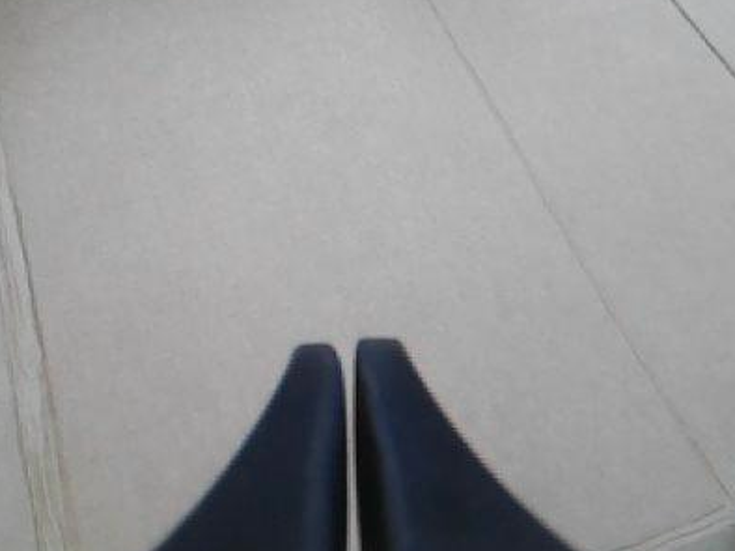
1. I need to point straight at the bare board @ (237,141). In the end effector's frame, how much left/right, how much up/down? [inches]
Left: 1.4 in, down: 1.4 in.
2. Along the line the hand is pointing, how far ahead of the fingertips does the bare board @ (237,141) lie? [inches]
8.2 in.
